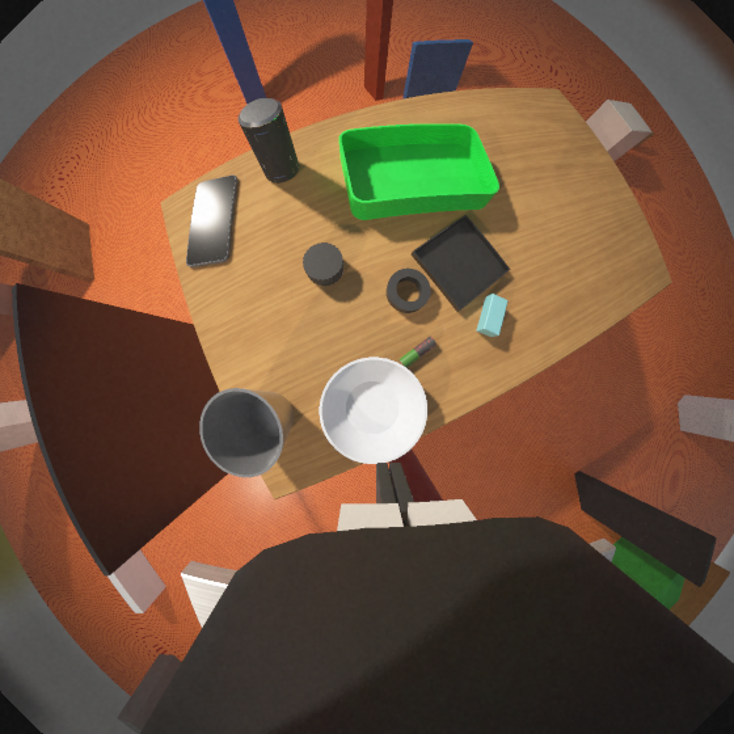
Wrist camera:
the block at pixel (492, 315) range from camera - 35.8 cm.
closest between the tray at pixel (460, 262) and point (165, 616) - The tray at pixel (460, 262).
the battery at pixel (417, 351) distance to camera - 37.0 cm.
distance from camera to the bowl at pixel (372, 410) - 37.9 cm.
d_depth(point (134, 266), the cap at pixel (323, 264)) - 90.3 cm.
